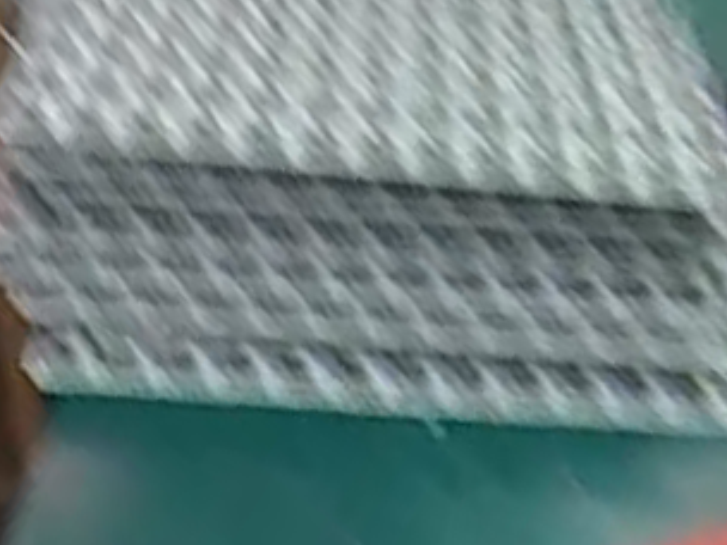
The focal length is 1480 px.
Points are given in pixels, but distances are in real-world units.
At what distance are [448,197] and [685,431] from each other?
0.431ft

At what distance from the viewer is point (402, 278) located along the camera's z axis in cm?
58.7

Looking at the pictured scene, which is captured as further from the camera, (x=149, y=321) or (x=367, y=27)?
(x=367, y=27)

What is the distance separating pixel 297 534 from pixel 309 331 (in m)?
0.104

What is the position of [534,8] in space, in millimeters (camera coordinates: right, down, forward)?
(82, -127, 729)

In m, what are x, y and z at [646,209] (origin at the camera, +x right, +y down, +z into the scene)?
(0.110, -0.024, 0.582)

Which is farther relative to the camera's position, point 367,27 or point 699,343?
point 367,27

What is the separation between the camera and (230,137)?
1.919ft

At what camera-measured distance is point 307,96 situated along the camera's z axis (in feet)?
1.997

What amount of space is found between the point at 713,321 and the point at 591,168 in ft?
0.262

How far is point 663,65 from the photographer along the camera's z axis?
2.226 ft

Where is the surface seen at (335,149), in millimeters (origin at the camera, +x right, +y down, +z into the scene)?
(-11, -48, 582)

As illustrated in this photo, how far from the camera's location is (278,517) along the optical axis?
0.504 metres

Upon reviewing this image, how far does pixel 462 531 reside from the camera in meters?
0.509

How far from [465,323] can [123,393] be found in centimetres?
13.6

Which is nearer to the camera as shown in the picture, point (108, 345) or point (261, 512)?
point (261, 512)

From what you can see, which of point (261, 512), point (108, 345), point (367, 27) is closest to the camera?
point (261, 512)

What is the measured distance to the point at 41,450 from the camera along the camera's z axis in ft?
1.769

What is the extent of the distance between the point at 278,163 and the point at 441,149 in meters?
0.066

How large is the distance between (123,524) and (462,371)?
0.147m

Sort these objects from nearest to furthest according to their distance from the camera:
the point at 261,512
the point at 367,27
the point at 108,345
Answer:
the point at 261,512
the point at 108,345
the point at 367,27

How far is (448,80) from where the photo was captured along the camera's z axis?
25.09 inches

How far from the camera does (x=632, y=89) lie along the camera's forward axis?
25.92 inches
